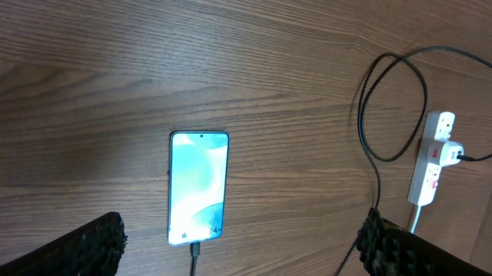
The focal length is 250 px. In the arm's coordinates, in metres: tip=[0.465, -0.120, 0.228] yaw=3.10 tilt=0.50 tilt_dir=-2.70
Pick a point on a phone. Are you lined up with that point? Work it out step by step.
Phone: pixel (197, 187)
Spot straight below the gripper: (161, 125)
Gap right in the image: about 0.039 m
Gap up in the image: about -0.085 m
Image right, in the arm's axes = (cos(yaw), sin(yaw)) = (cos(3.10), sin(3.10)) = (-0.999, 0.042)
Image up, in the arm's axes = (-sin(yaw), cos(yaw)) = (-0.042, -0.999)
Move = gap right * image right + gap up * image up = 0.039 * (-0.999, 0.042) + (-0.085) * (-0.042, -0.999) = (-0.035, 0.087) m
Goal = tip + move = (0.465, -0.120) + (-0.035, 0.087) = (0.430, -0.033) m
Distance to move = sqrt((-0.035)^2 + 0.087^2) = 0.094 m
Lined up (within 0.02 m)? 0.094 >= 0.02, so no
